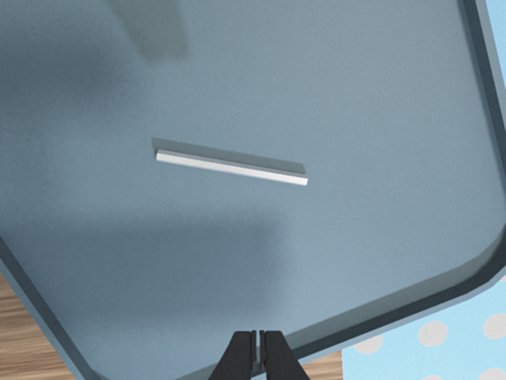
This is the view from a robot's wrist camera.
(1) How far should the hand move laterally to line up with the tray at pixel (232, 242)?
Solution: Left 0.5 inches.
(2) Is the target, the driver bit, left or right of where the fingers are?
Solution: Left.
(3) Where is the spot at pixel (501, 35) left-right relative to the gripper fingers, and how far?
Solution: Right 4.2 inches.
